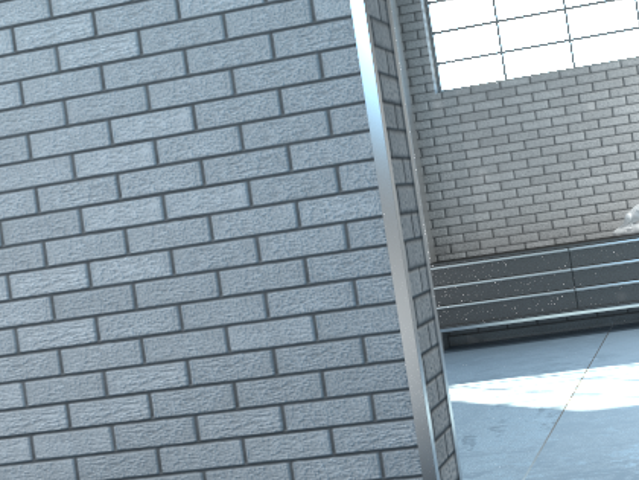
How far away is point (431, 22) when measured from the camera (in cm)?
1081

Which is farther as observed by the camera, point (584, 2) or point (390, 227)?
point (584, 2)

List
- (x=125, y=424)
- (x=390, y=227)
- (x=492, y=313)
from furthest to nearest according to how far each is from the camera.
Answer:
(x=492, y=313) > (x=125, y=424) > (x=390, y=227)

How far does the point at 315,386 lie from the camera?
11.2 ft

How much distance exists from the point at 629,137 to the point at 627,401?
401 cm

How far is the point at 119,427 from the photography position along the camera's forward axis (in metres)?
3.57

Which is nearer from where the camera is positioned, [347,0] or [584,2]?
[347,0]

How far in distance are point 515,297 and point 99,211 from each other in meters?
6.82

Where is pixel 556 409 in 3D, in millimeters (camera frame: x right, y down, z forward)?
(1195, 851, 6809)

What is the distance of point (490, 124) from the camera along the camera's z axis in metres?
10.6

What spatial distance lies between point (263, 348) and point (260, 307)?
0.10m

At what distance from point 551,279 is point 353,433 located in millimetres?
6781

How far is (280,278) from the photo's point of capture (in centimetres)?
343

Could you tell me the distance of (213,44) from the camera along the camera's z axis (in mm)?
3446

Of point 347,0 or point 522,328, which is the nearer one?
point 347,0

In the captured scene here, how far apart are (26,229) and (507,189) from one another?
7.30 m

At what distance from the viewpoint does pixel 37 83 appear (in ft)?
11.8

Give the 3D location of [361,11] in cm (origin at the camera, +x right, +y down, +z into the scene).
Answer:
(10, -57, 333)

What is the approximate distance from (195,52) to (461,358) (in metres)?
6.54

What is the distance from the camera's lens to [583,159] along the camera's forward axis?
10376mm

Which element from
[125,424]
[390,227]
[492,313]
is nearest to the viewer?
[390,227]

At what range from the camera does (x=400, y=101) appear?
11.8ft

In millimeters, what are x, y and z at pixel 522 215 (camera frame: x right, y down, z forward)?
(1594, -192, 10534)
